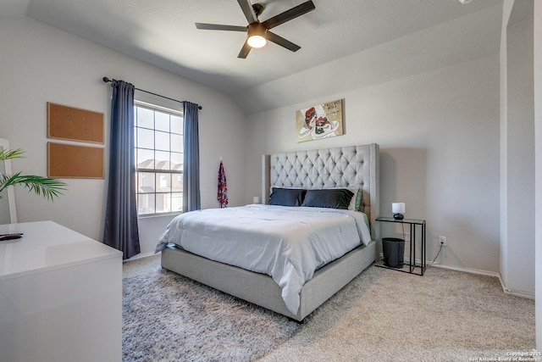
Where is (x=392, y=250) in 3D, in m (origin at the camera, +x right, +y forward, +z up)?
(1.58, 3.09, -0.91)

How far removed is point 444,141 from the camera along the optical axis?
3131 mm

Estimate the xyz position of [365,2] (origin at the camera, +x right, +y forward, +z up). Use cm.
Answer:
(97, 244, 183)

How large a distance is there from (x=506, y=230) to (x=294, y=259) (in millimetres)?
2270

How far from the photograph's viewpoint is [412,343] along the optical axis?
5.34ft

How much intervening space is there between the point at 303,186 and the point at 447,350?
289 cm

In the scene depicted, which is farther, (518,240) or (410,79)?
(410,79)

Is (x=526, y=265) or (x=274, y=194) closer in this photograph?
(x=526, y=265)

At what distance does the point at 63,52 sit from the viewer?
2916 millimetres

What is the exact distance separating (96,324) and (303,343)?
1269 mm

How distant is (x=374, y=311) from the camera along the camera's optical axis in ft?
6.72

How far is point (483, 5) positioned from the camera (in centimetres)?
247

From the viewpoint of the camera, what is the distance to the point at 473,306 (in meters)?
2.12

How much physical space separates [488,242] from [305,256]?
251cm

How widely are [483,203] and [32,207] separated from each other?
5.27 m

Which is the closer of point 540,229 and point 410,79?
point 540,229

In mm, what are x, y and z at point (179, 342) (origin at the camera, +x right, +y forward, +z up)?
(-653, 1684, -1143)

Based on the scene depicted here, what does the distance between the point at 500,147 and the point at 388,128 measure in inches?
50.0

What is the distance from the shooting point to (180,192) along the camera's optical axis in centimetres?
423

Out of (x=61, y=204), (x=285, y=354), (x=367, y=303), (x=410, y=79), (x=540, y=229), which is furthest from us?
(x=410, y=79)

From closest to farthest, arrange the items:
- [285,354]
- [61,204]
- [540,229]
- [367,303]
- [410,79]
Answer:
[540,229]
[285,354]
[367,303]
[61,204]
[410,79]

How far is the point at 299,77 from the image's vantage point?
405cm

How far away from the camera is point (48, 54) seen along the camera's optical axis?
2.81m
